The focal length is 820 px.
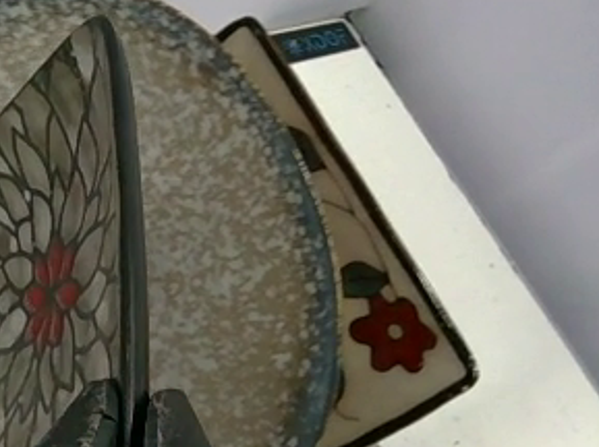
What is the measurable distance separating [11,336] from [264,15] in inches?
24.88

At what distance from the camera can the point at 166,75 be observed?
0.335 meters

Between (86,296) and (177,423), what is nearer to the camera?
(177,423)

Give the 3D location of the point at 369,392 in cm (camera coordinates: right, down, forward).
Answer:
(3.4, 8.2, 39.9)

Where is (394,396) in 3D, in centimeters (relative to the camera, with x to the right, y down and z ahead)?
(4.4, 8.2, 39.1)

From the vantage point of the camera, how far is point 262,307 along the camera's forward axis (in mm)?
331

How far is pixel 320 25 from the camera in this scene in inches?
33.02

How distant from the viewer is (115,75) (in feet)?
0.545

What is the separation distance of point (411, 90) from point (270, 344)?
60.4cm

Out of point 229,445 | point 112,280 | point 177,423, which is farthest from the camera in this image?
point 229,445

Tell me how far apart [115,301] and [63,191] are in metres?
0.035

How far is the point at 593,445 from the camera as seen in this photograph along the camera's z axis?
0.757m

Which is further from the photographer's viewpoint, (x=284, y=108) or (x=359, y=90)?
(x=359, y=90)

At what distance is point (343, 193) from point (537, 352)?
450 millimetres

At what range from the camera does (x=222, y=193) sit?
0.334 m

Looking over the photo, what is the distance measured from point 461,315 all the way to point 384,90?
241 mm

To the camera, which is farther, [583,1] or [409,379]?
[583,1]

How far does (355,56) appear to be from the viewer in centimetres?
84.4

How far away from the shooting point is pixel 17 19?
1.187 feet

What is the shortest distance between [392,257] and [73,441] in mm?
292

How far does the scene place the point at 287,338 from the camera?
0.326m

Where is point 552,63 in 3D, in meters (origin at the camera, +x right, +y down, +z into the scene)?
(0.223, -0.142, 0.796)

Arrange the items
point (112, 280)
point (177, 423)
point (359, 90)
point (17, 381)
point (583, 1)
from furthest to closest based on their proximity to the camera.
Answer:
point (359, 90) > point (583, 1) > point (17, 381) > point (112, 280) > point (177, 423)
